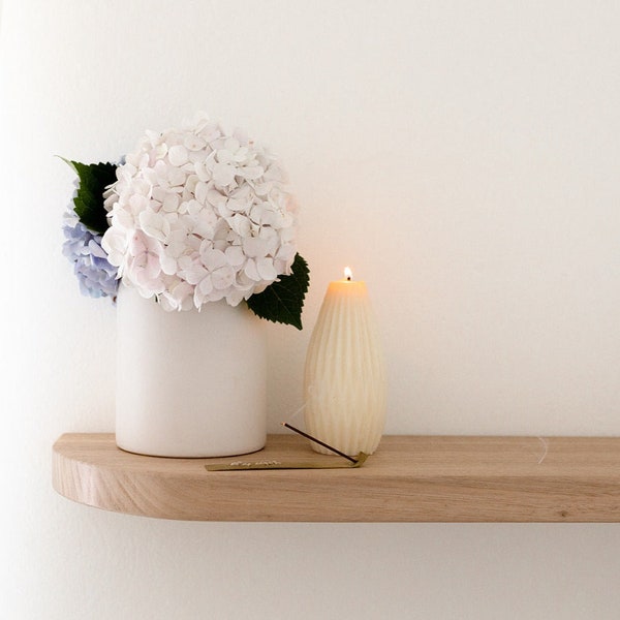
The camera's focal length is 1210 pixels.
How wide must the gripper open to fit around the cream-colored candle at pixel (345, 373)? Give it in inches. 2.6 in
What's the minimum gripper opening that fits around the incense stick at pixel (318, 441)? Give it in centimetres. 0.4 cm
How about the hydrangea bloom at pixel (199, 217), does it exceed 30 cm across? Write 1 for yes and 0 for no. 0
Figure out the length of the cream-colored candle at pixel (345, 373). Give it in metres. 0.159 m
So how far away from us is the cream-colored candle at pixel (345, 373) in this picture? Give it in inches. 40.5 in
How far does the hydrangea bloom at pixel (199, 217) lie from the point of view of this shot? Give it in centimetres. 96.4 cm
